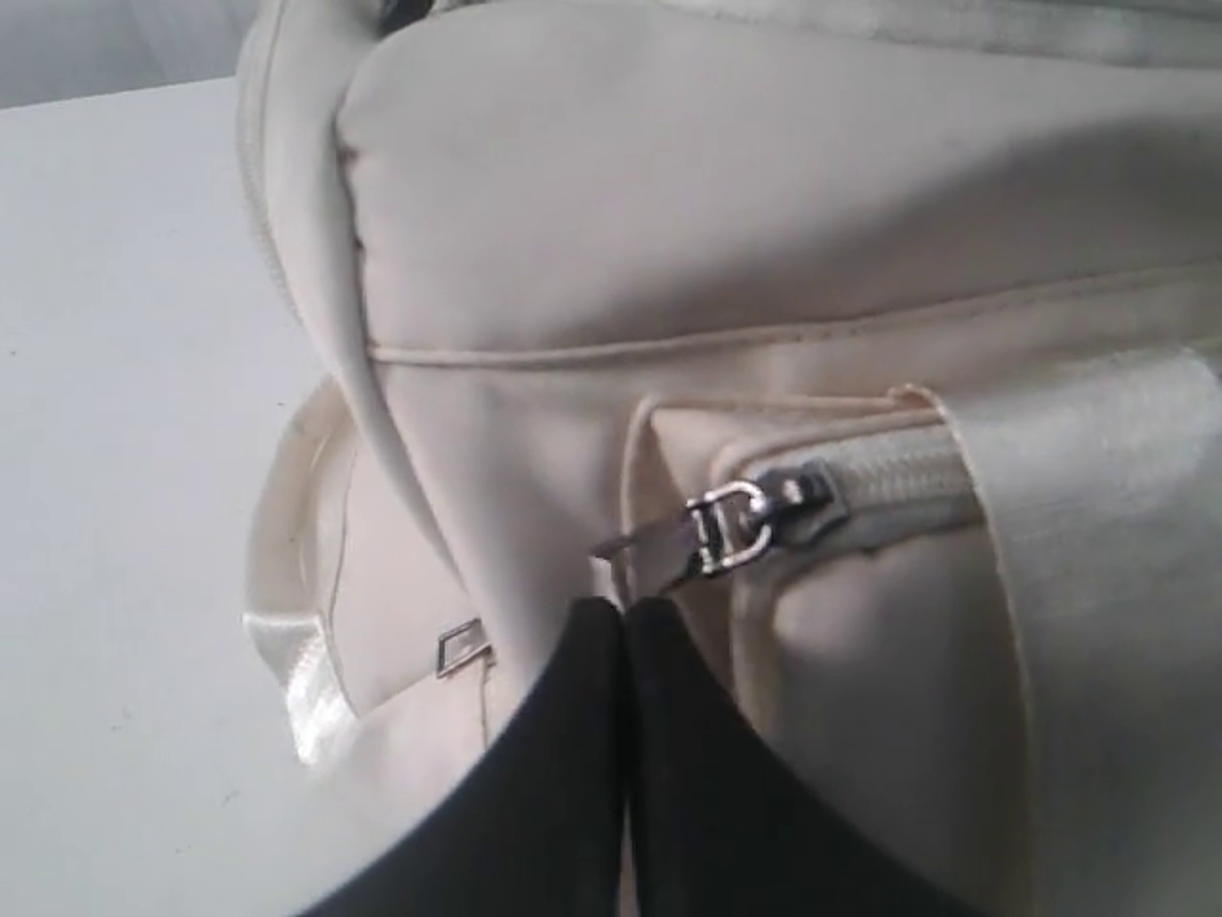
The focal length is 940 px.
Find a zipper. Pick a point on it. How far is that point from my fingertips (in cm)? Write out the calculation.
Where the fingertips would meet: pixel (620, 667), depth ≈ 12.0 cm
Zipper: pixel (825, 501), depth ≈ 10.9 cm
Forward = object depth - fingertip depth = 10.9 - 12.0 = -1.1 cm
Right of the fingertips ≈ 2.4 cm
Down from the fingertips ≈ -2.2 cm
Distance = √(forward² + right² + down²) = √((-1.1)² + 2.4² + (-2.2)²) = 3.4 cm
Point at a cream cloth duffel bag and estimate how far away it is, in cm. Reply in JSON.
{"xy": [829, 287], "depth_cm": 12.2}
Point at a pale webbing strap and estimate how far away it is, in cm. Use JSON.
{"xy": [1093, 457], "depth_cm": 11.4}
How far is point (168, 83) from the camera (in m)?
0.720
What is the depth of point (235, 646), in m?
0.297
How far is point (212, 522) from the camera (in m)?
0.339
